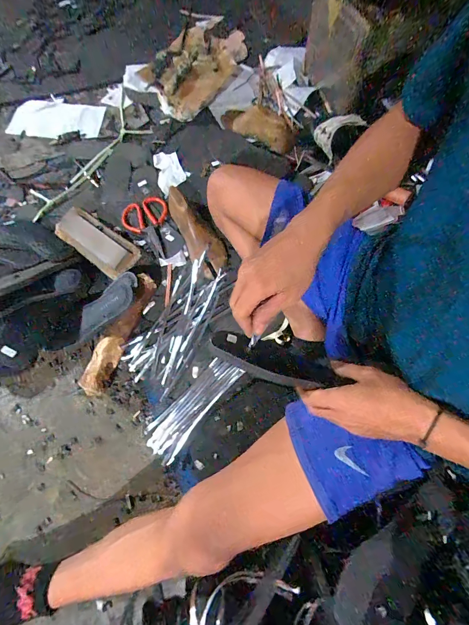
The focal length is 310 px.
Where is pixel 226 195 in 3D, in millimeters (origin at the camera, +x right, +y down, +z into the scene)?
(-16, -220, 582)

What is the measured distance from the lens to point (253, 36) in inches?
39.55

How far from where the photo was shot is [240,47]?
1008 millimetres

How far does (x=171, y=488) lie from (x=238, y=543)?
0.21 m

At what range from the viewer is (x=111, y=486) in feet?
1.98

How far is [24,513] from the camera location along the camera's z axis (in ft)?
1.90

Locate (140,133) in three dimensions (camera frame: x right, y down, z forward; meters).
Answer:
(-0.275, -0.527, 0.911)

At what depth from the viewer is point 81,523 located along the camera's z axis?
573 millimetres

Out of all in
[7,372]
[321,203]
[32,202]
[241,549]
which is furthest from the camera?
[32,202]

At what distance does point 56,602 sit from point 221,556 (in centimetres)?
28.6

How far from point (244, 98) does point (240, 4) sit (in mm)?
331

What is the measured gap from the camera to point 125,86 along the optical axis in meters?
0.95

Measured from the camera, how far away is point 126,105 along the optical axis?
933mm

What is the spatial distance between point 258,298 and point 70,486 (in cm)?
55.8

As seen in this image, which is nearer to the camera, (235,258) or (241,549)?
(241,549)

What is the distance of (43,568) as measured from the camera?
509 mm

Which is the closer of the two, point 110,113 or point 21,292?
point 21,292

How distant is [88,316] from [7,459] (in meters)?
0.32

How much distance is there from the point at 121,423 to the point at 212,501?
285 mm

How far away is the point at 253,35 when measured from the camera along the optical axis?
1.00m

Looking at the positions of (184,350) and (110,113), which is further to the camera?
(110,113)

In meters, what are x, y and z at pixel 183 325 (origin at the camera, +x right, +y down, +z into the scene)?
(-0.112, 0.029, 0.675)

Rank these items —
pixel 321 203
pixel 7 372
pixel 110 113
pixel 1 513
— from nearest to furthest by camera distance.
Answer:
pixel 321 203 < pixel 1 513 < pixel 7 372 < pixel 110 113
